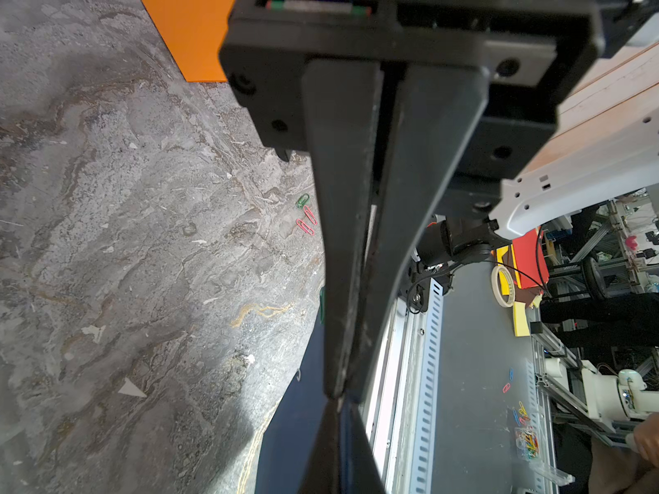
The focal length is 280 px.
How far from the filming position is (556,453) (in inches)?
24.53

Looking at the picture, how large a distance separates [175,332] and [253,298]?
0.073m

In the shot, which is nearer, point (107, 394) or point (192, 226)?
point (107, 394)

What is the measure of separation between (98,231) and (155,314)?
2.98 inches

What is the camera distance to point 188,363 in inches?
9.37

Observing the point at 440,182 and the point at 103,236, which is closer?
the point at 440,182

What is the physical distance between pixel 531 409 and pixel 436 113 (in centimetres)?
75.3

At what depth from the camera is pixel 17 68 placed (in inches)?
8.99

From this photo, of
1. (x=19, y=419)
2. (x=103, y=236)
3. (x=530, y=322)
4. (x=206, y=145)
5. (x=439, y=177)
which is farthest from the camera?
(x=530, y=322)

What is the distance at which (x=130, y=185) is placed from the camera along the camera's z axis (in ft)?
0.824

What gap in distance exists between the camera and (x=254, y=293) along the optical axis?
289 mm

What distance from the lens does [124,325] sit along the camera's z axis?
22.1 centimetres

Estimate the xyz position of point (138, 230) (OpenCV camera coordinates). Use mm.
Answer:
(-163, -13, 244)

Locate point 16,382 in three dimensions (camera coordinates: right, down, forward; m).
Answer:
(-0.199, 0.081, 0.182)

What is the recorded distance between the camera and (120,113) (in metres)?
0.263

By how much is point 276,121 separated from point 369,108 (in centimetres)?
3.0

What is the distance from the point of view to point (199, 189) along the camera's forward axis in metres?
0.286
